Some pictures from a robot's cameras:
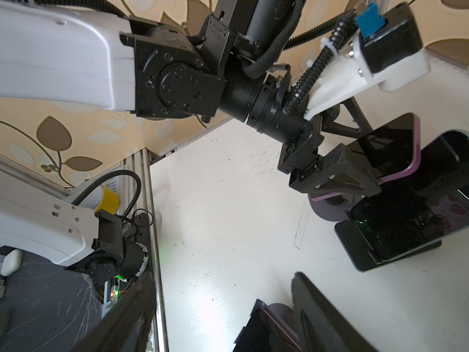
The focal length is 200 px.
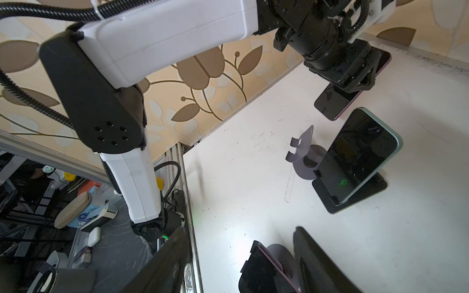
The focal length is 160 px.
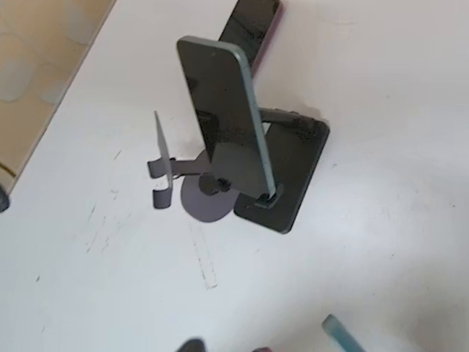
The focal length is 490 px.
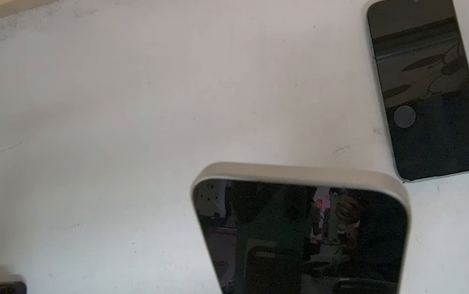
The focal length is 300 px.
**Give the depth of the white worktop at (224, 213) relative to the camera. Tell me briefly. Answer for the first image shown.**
I'd estimate 40.6 centimeters.

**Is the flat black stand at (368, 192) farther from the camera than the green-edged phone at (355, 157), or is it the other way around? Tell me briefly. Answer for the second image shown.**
the flat black stand

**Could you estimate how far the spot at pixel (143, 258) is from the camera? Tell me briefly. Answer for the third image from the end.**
Maybe 48.1 centimeters.

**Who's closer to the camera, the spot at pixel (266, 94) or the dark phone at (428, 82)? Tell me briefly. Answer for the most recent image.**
The dark phone at (428, 82), I think.

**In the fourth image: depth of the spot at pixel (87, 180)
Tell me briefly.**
The spot at pixel (87, 180) sits about 33.2 centimeters away.

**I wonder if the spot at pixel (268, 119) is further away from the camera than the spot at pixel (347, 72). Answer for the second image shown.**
Yes

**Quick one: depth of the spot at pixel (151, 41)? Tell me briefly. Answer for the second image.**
17.4 centimeters or so.

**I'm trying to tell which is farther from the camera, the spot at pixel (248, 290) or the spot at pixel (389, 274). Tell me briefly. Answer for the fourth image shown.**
It's the spot at pixel (248, 290).

